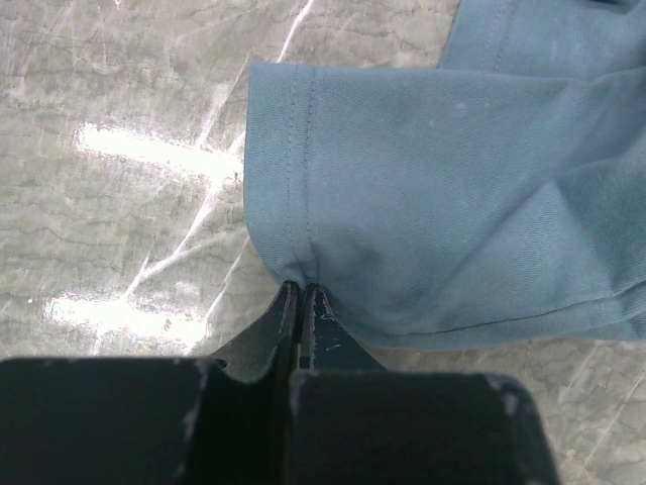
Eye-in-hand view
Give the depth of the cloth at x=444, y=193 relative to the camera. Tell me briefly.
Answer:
I'd say 15.2 cm.
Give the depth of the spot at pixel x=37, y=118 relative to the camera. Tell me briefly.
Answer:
I'd say 13.7 cm.
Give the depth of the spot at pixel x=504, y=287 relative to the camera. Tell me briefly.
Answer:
I'd say 14.9 cm.
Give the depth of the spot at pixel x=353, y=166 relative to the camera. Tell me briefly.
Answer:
I'd say 14.9 cm.
